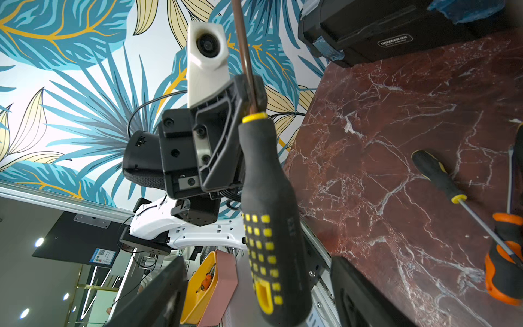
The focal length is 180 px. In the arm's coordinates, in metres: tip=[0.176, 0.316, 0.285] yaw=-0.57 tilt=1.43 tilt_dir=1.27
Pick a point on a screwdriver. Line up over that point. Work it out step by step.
Screwdriver: pixel (269, 206)
Where the gripper would land: (502, 319)
Error right in the picture ≈ 0.032 m (measured parallel to the ground, though from here the point appears left of the landing spot)
Error up in the picture ≈ 0.011 m
Picture right, in the arm's axes = (cos(yaw), sin(yaw)) = (cos(-0.57), sin(-0.57)) = (0.842, -0.540)
Picture up, in the arm's axes = (-sin(yaw), cos(yaw)) = (0.540, 0.842)
Move = error right × picture right + error up × picture up = 0.032 × (0.842, -0.540) + 0.011 × (0.540, 0.842) = (0.033, -0.008) m
New position = tip + move = (0.176, 0.316) + (0.033, -0.008) = (0.209, 0.308) m
Distance to move = √(0.033² + (-0.008)²) = 0.034 m
Lined up to begin with (within 0.02 m)? 0.034 ≥ 0.02, so no
